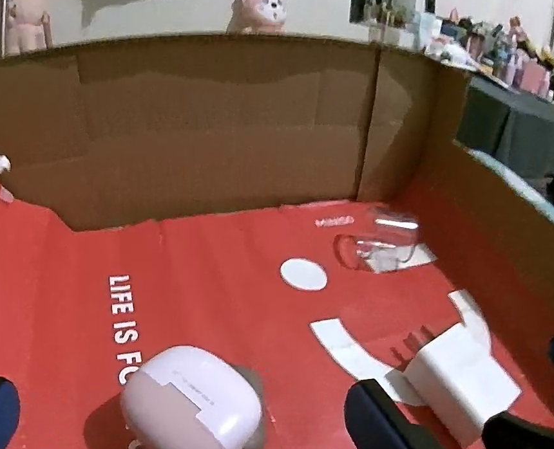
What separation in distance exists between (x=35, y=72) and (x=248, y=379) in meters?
0.211

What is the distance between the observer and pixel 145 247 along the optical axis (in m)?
0.260

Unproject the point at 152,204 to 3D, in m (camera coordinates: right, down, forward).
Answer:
(-0.089, -0.015, 0.277)

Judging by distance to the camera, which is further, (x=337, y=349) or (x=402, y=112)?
(x=402, y=112)

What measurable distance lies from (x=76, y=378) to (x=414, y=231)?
0.923ft

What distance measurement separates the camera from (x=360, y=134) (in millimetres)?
313

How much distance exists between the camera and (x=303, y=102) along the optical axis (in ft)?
0.916

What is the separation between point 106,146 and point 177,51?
7.9 centimetres

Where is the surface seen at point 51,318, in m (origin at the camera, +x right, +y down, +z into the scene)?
(-0.121, 0.050, 0.185)

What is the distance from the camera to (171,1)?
105.7 cm

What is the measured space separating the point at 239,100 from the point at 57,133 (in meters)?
0.123

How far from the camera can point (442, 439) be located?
173mm

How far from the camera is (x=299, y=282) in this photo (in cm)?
25.5

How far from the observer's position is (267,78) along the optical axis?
10.20 inches

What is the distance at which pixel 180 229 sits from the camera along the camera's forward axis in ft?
0.922

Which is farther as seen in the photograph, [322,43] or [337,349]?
[322,43]

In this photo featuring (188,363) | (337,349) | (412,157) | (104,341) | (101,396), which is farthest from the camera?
(412,157)

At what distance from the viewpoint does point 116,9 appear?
1007 millimetres

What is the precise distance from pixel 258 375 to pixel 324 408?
0.039 m

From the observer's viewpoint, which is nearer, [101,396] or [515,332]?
[101,396]

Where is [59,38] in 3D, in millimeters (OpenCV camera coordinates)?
(-615, -594, 984)

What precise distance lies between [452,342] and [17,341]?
22.8 cm

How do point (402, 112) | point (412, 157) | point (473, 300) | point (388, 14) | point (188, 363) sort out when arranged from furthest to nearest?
point (388, 14) > point (412, 157) > point (402, 112) > point (473, 300) > point (188, 363)
